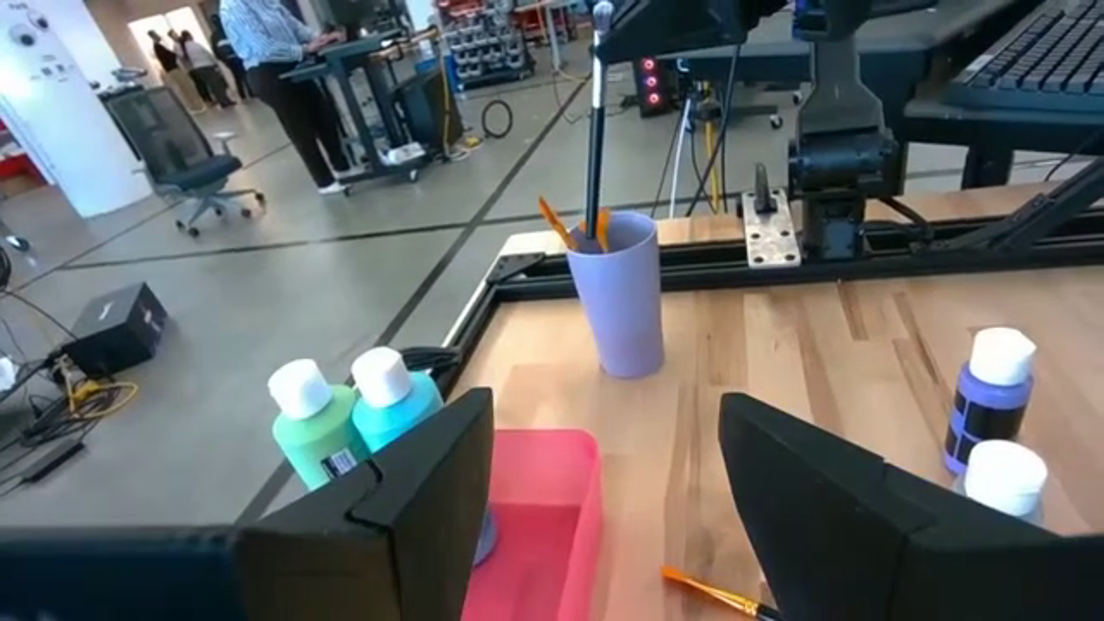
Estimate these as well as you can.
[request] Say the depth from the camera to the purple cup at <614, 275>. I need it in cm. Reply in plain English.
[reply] The purple cup at <614, 275> is at a depth of 43.5 cm.
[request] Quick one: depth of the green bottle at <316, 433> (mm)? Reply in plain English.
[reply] Relative to the camera, the green bottle at <316, 433> sits at a depth of 309 mm.
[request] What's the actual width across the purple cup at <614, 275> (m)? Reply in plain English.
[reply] The purple cup at <614, 275> is roughly 0.065 m across.
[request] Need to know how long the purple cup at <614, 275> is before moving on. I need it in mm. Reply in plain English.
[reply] In real life, the purple cup at <614, 275> is about 143 mm long.
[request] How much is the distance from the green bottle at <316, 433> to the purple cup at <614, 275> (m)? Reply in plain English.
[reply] The green bottle at <316, 433> and the purple cup at <614, 275> are 0.239 m apart.
